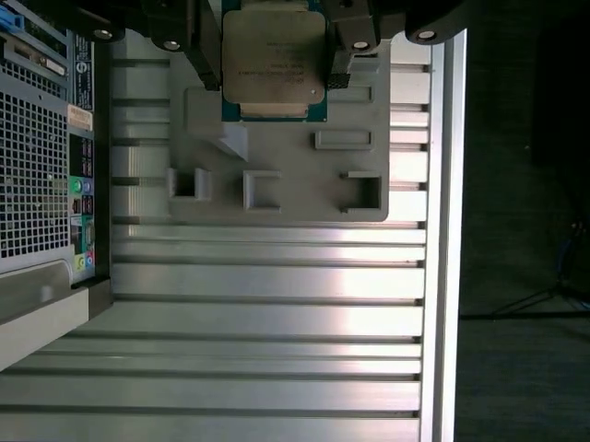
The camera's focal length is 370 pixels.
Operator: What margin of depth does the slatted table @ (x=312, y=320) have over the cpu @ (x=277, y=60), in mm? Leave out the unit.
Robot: 226
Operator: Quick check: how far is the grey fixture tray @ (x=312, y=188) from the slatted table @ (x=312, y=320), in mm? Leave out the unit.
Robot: 136
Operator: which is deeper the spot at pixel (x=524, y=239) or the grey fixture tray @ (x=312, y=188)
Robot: spot at pixel (x=524, y=239)
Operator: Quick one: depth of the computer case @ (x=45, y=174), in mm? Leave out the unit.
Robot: 283
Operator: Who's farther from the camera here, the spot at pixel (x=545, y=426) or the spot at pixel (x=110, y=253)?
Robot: spot at pixel (x=545, y=426)
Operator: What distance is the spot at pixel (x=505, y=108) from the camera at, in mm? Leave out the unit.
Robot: 1199
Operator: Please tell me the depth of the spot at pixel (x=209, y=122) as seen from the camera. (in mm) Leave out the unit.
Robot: 224
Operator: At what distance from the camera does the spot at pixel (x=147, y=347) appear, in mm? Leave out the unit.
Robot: 375
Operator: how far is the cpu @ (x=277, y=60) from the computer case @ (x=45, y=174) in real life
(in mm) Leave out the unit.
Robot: 233
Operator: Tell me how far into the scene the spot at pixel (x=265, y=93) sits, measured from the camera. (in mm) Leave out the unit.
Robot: 152
